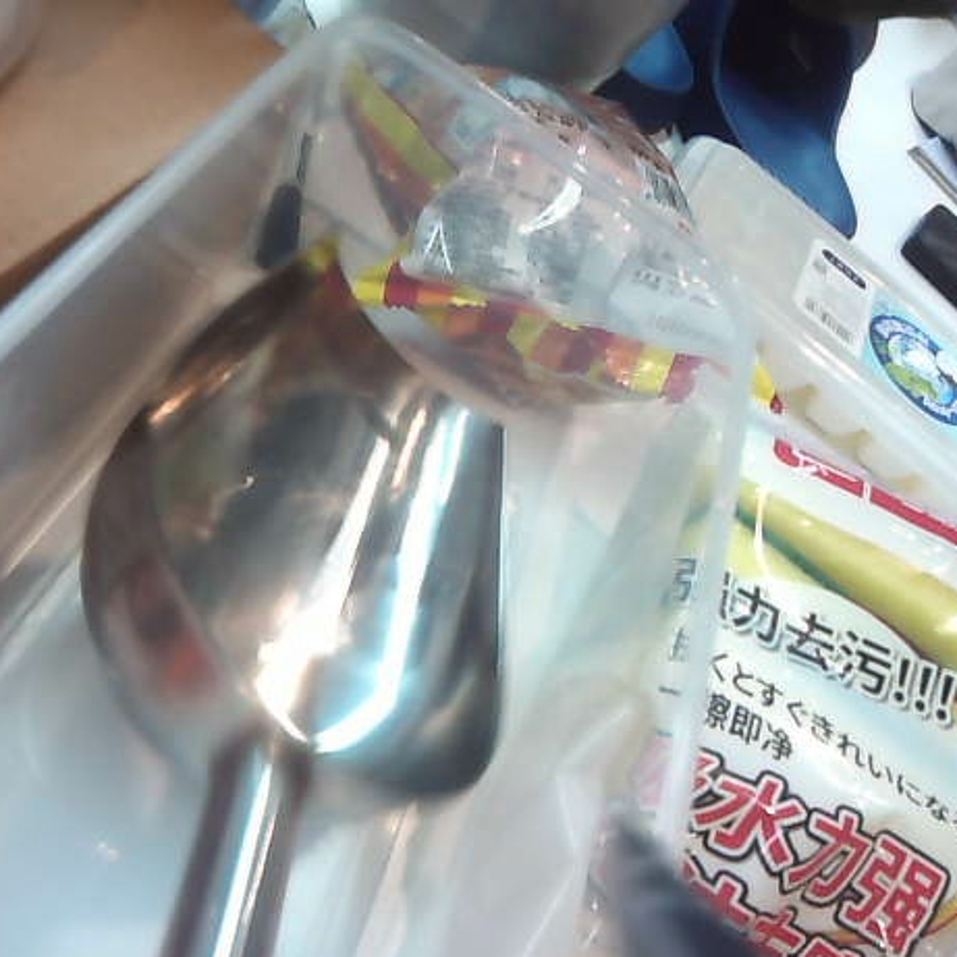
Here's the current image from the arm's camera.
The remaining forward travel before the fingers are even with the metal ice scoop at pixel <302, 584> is 8.7 centimetres.
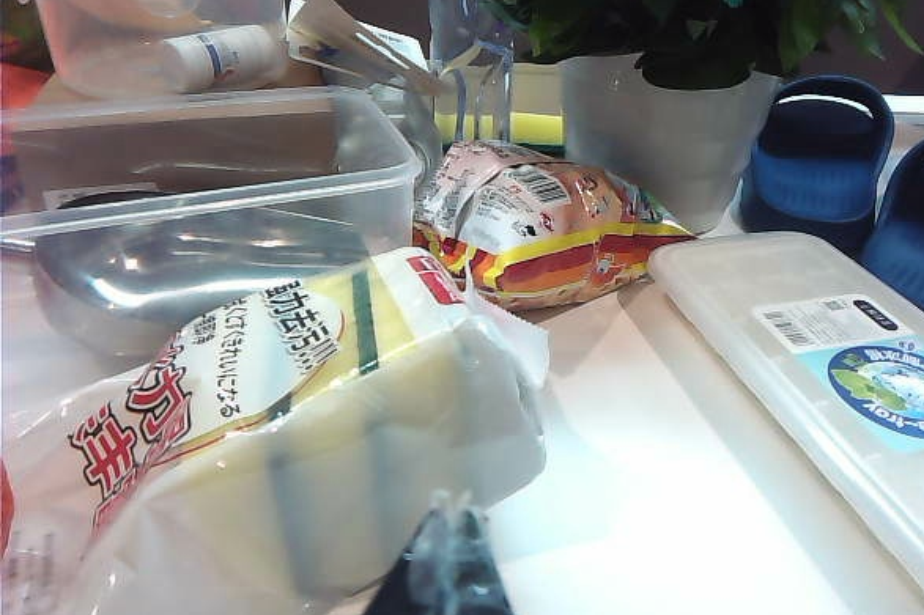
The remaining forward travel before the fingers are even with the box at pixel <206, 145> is 33.0 centimetres.
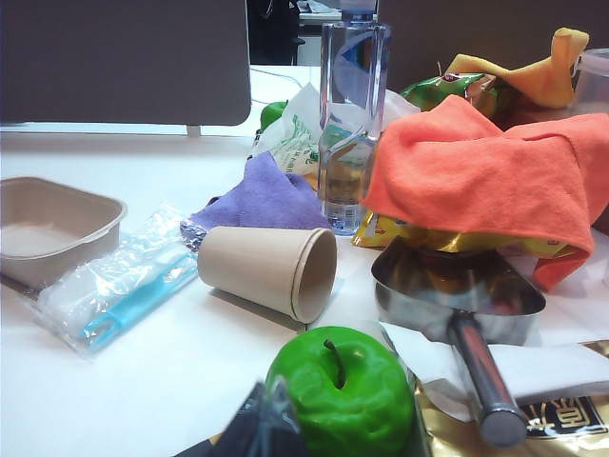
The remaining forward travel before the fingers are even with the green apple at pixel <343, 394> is 6.3 centimetres.
